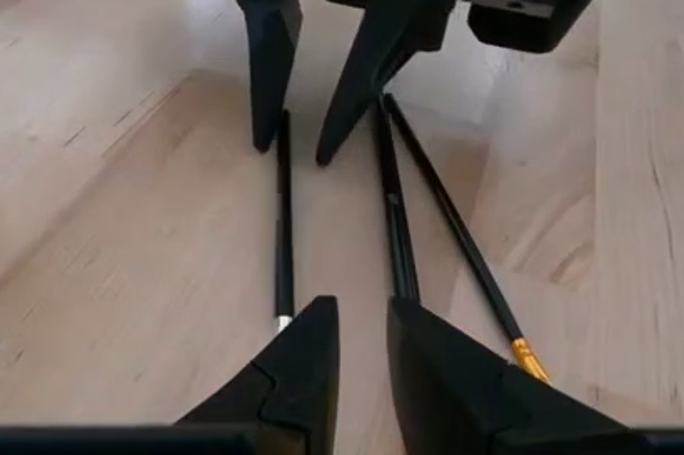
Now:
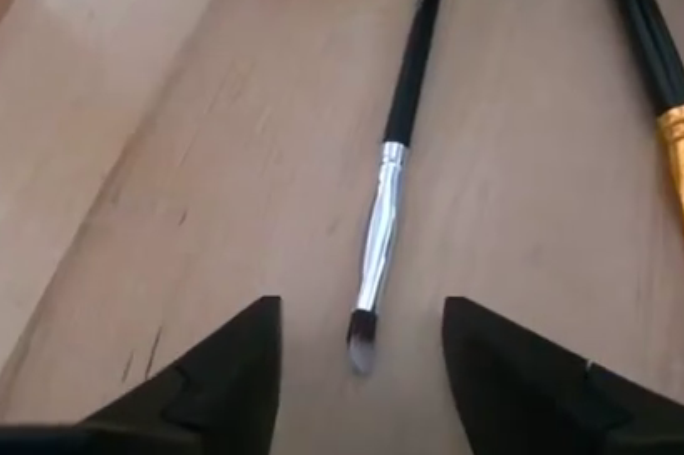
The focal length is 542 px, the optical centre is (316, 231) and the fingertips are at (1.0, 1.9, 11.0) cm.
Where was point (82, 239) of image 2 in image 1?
out of view
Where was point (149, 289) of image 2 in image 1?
out of view
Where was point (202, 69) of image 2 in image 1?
[70, 235]
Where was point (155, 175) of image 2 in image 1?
[6, 317]
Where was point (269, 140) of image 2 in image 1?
[107, 300]
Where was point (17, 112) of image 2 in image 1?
out of view
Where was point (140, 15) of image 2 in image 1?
[32, 186]
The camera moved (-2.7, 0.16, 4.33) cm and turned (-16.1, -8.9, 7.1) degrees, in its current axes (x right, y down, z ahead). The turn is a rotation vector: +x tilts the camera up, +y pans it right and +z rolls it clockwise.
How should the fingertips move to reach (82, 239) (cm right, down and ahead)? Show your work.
In image 1: out of view, so can't triangulate
Depth ≈ 13.0 cm
Right of the camera = (x − centre x) × depth ÷ focal length = (82 − 316) × 13.0 ÷ 542 = -5.6 cm
Down from the camera = (y − centre y) × depth ÷ focal length = (239 − 231) × 13.0 ÷ 542 = 0.2 cm
From the fingertips = (right, down, depth) − fingertips = (-5.6, 0.2, 13.0) − (1.0, 1.9, 11.0) = (-6.6, -1.7, 2.0) cm
Between the fingers? no
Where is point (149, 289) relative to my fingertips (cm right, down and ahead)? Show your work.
In image 1: out of view, so can't triangulate
Depth ≈ 12.3 cm
Right of the camera = (x − centre x) × depth ÷ focal length = (149 − 316) × 12.3 ÷ 542 = -3.8 cm
Down from the camera = (y − centre y) × depth ÷ focal length = (289 − 231) × 12.3 ÷ 542 = 1.3 cm
From the fingertips = (right, down, depth) − fingertips = (-3.8, 1.3, 12.3) − (1.0, 1.9, 11.0) = (-4.8, -0.6, 1.3) cm
Between the fingers? maybe
